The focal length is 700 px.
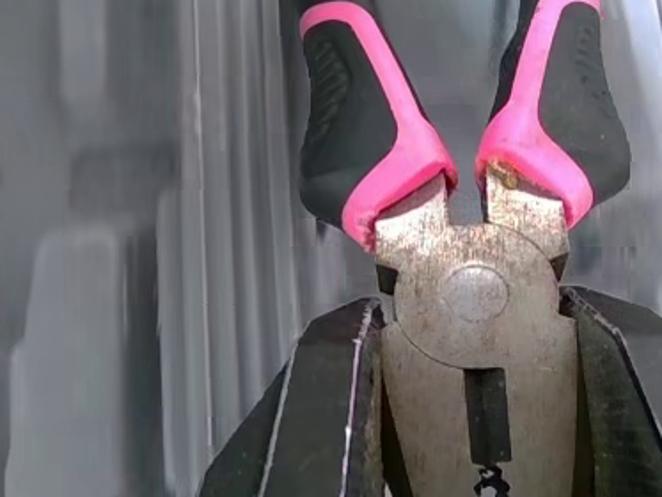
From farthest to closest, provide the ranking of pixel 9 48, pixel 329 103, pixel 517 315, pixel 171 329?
pixel 9 48 → pixel 171 329 → pixel 329 103 → pixel 517 315

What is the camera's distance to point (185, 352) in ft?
0.393

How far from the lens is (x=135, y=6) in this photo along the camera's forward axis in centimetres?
14.3

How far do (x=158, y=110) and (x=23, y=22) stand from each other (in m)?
0.039

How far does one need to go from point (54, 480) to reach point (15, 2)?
0.097m

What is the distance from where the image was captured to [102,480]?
11.8cm

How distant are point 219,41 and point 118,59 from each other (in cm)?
2.6

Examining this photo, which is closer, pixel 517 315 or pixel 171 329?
pixel 517 315

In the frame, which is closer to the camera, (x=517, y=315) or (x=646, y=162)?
(x=517, y=315)

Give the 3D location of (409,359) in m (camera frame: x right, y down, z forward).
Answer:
(0.009, 0.013, 0.082)

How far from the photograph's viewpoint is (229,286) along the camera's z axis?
11.8 centimetres

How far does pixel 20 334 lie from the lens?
5.23 inches

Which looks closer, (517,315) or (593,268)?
(517,315)

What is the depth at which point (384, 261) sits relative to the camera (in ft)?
0.291

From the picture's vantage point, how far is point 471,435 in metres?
0.078

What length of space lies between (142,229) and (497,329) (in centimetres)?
7.5

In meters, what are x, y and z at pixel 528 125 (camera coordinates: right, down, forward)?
(0.027, -0.017, 0.094)

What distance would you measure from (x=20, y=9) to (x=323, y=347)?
0.114 m

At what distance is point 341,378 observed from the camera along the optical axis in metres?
0.072

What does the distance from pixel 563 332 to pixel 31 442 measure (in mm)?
93

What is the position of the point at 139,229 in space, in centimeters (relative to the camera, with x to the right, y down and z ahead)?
(-3.5, -0.3, 13.2)

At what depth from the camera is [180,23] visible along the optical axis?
12.8 centimetres

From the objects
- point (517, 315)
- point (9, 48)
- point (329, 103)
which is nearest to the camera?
point (517, 315)
